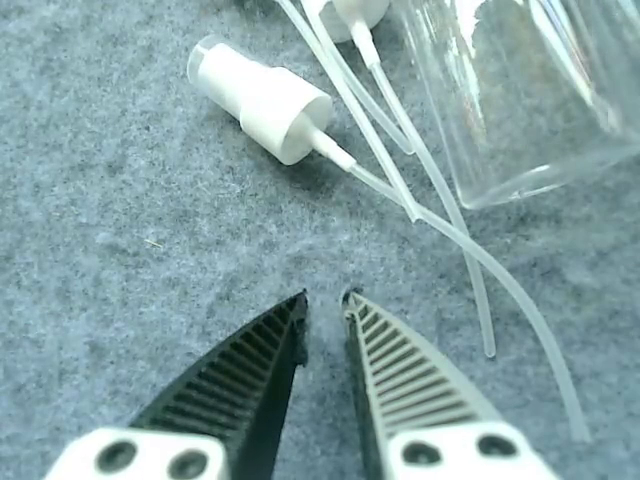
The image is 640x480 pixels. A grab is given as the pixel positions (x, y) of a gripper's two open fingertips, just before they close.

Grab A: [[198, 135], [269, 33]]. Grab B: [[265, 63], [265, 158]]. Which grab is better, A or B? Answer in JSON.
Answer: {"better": "A", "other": "finger_hits_object"}

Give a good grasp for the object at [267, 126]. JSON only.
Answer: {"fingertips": [[253, 173], [315, 70]]}

